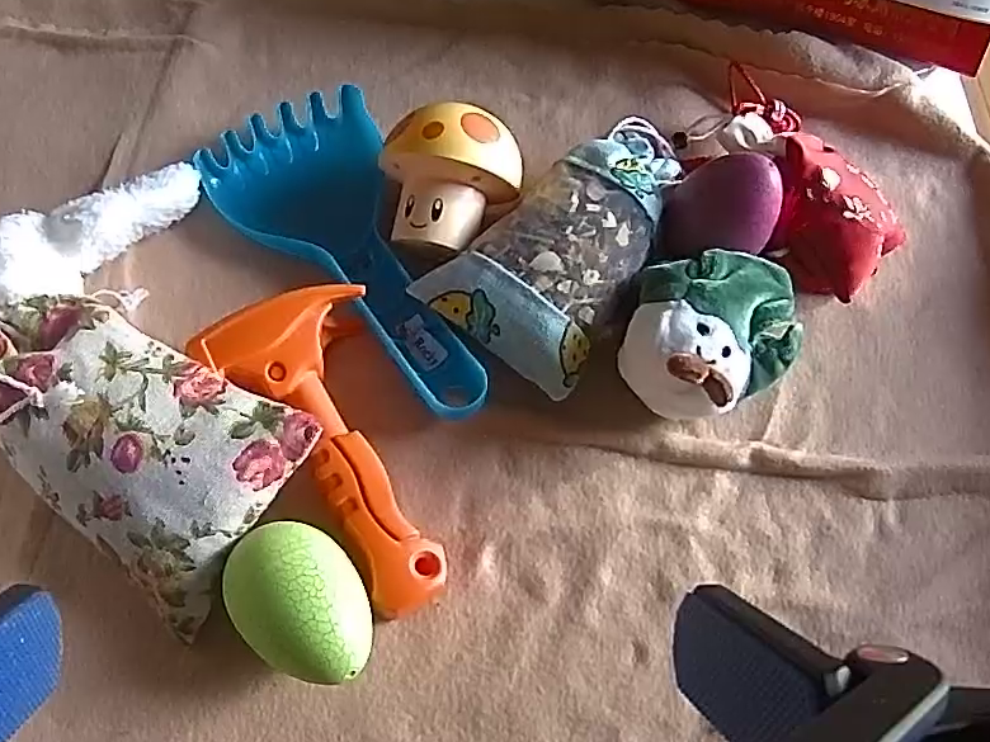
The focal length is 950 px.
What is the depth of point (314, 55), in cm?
45.3
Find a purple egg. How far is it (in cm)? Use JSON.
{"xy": [727, 202], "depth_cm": 35.5}
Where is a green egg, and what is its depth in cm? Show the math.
Location: (297, 603)
Opposite edges: (243, 537), (359, 670)
Apparent size = √((359 − 243)² + (670 − 537)²) = 176 px
Real size ≈ 6.2 cm
Distance from the camera = focal length × real size / apparent size = 950 × 6.2 / 176 = 33.5 cm
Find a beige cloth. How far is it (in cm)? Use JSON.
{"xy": [952, 483], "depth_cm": 35.3}
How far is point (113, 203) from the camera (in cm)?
38.0
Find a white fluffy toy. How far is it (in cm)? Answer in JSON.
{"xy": [29, 254], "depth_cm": 36.4}
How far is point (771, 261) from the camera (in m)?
0.353
